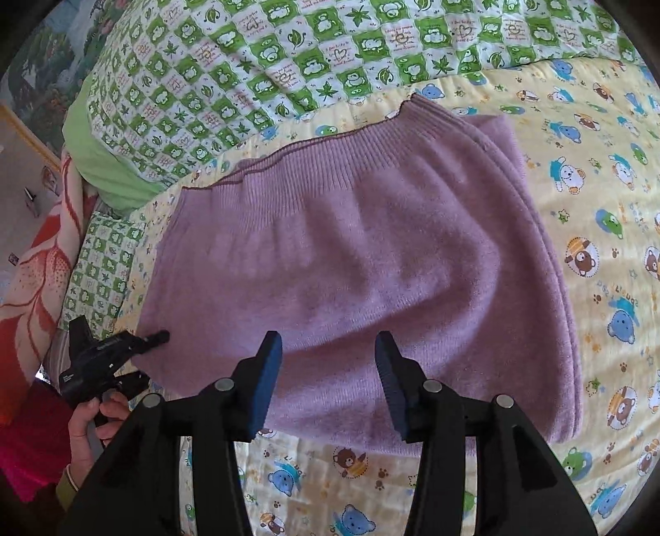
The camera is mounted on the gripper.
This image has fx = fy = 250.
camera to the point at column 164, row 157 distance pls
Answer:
40.4 centimetres
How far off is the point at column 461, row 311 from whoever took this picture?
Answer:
13.1 centimetres
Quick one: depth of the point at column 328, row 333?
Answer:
17.5 centimetres
